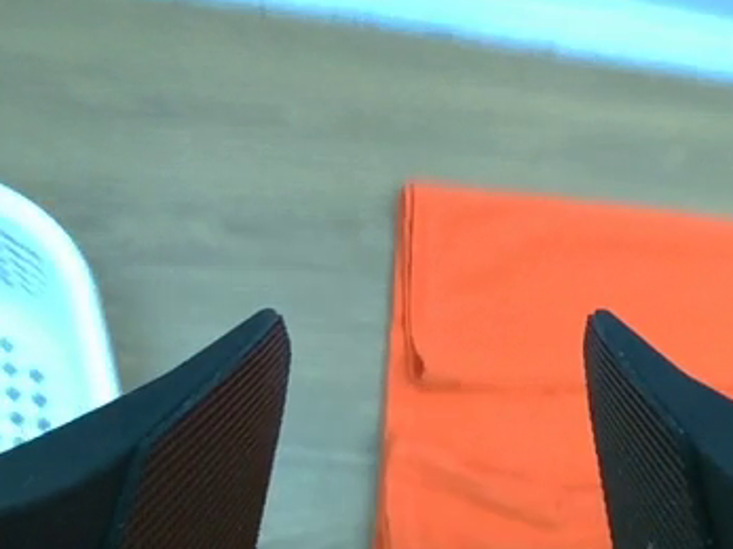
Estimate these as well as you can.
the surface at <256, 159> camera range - 0.463 m
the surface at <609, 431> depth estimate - 0.120 m
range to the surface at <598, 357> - 0.131 m
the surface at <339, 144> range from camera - 0.473 m
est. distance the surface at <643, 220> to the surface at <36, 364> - 0.336 m
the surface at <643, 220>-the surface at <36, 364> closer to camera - the surface at <36, 364>
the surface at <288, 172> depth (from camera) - 0.464 m
